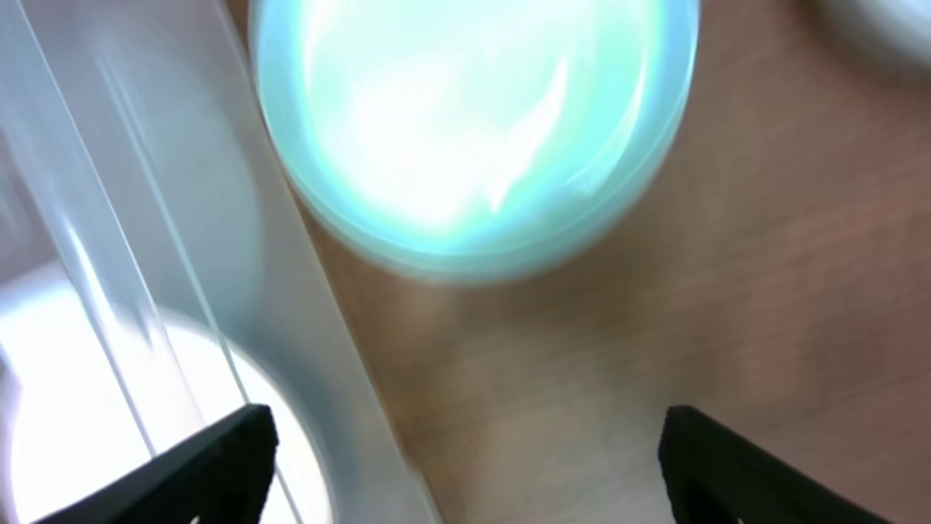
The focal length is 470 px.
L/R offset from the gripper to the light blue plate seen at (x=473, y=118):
Right by 0.5 cm.
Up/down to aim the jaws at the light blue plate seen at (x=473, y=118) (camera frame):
Up.
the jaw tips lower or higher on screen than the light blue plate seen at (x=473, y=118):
Lower.
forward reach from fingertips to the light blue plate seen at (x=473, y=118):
15.2 cm.
